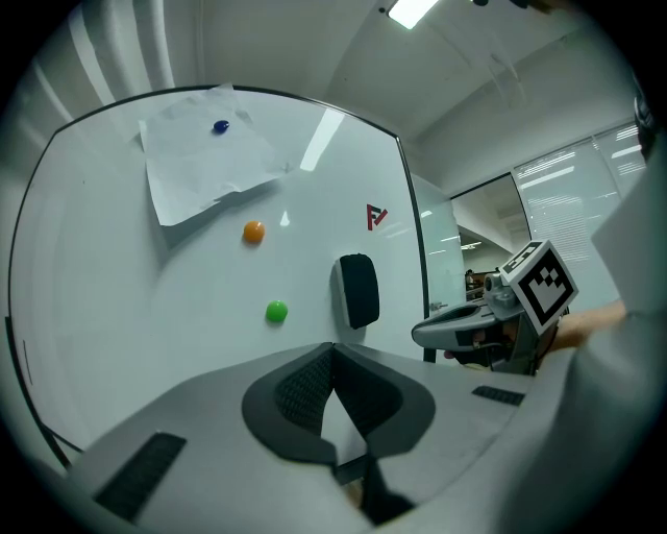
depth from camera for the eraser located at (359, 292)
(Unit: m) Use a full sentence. The distance from the camera to the eraser located at (359, 292) is 0.236m.
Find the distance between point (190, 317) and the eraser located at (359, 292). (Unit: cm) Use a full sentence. In the real scene, point (190, 317) and the eraser located at (359, 292) are separated by 24.6cm, point to point.
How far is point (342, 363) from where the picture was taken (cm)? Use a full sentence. Measured from the camera, point (342, 363) is 9.0cm away.
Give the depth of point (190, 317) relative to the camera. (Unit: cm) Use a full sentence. The camera sees point (190, 317) at a depth of 16.5cm.
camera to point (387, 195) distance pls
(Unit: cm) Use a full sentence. The distance from the camera to point (387, 195) is 33.9cm.
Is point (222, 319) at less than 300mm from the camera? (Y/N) Y
